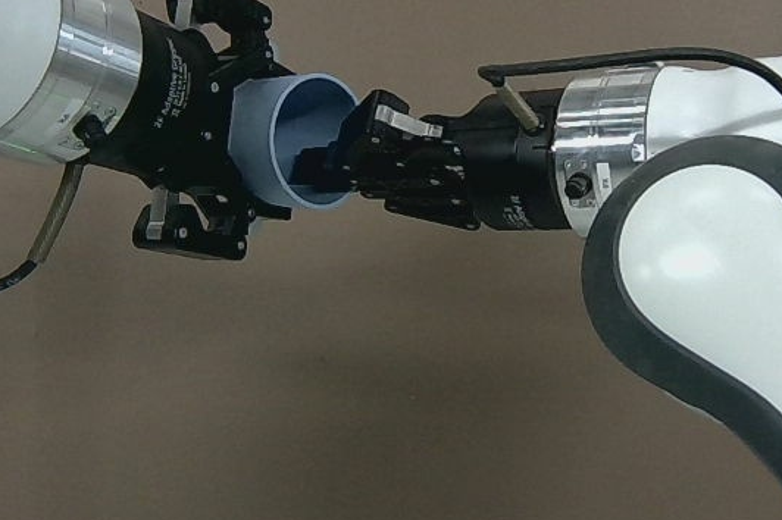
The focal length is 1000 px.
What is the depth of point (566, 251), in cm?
84.5
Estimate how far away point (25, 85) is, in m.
0.380
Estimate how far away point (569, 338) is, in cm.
83.9
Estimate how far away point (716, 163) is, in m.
0.357
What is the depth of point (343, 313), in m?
0.838
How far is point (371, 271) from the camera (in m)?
0.842
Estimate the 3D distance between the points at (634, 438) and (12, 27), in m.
0.624
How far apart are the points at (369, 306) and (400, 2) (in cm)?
26.1
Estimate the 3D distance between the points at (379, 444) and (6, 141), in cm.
51.1
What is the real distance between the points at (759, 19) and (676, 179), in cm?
54.2
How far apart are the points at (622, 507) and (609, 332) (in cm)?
52.3
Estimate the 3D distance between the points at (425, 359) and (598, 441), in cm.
16.0
